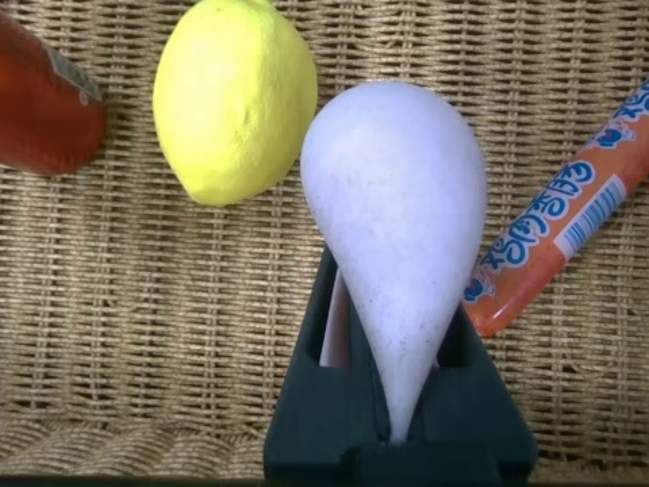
The lemon located at (235, 102) has a depth from the camera of 16.5 centimetres.
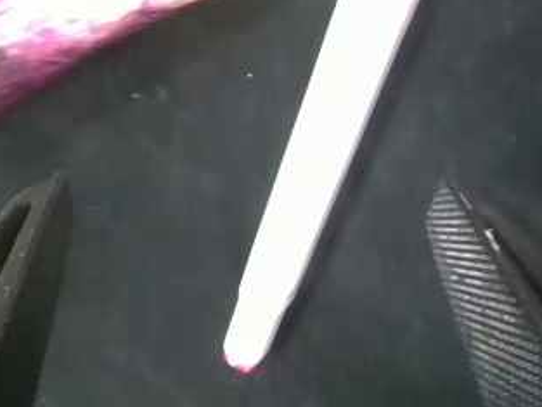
The pink-tipped white marker pen located at (324, 153) has a depth from the camera of 14.6 centimetres.
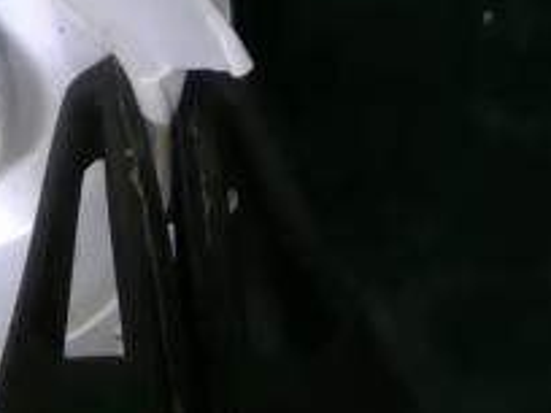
The surface at (538, 36) has a depth from the camera of 15.3 centimetres.
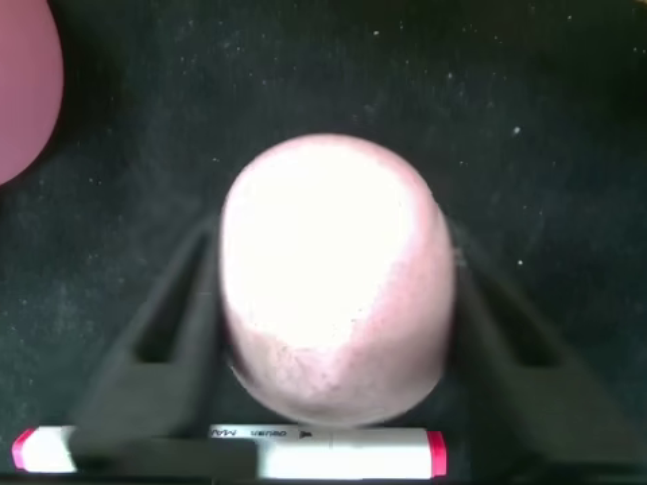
The surface at (627, 81) has a depth from the camera of 11.5 centimetres.
